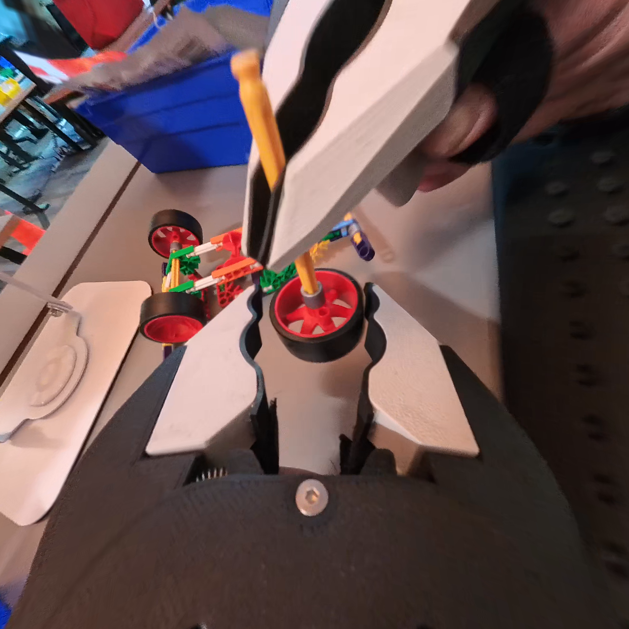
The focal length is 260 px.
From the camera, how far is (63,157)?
12.211ft

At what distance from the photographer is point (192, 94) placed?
0.25 m

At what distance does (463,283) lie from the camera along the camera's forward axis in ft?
0.57

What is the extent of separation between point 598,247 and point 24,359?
53.9 cm

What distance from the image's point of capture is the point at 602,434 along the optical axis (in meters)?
0.11

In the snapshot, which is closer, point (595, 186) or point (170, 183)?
point (595, 186)

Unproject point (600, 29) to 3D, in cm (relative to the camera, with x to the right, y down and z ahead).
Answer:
(9.3, -9.3, 8.6)

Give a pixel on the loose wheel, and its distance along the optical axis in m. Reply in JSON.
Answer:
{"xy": [316, 318], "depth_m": 0.112}

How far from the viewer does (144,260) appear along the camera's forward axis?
12.57 inches

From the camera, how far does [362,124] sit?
0.06 meters

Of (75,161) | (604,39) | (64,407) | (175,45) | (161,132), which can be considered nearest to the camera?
(604,39)

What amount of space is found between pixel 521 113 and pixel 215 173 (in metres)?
0.35

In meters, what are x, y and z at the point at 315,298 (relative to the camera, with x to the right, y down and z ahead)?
(0.000, -0.006, 0.108)

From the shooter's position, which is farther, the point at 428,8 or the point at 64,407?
the point at 64,407

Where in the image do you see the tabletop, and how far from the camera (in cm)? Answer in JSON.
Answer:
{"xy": [112, 218], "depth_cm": 39.8}

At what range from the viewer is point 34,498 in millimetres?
218

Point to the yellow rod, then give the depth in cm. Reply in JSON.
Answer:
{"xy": [262, 125], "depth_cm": 6.4}

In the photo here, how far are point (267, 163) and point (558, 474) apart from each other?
0.16 meters

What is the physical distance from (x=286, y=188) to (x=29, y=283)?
0.54m

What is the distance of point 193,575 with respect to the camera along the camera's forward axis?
4.0 cm
